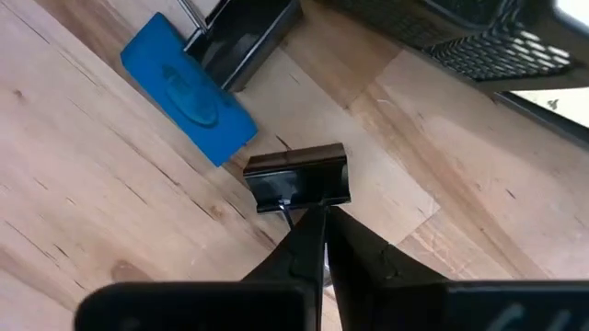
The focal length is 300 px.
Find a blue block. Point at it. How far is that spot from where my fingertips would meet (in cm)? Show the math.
Where the fingertips would meet: at (328, 217), depth ≈ 10.9 cm
Blue block: at (205, 110), depth ≈ 9.5 cm
Forward = object depth - fingertip depth = 9.5 - 10.9 = -1.4 cm
Right of the fingertips ≈ -4.0 cm
Down from the fingertips ≈ -3.6 cm
Total distance = sqrt(forward^2 + right^2 + down^2) = sqrt((-1.4)^2 + (-4.0)^2 + (-3.6)^2) = 5.6 cm
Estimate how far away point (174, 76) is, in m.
0.093
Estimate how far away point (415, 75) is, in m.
0.095
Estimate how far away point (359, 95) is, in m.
0.097
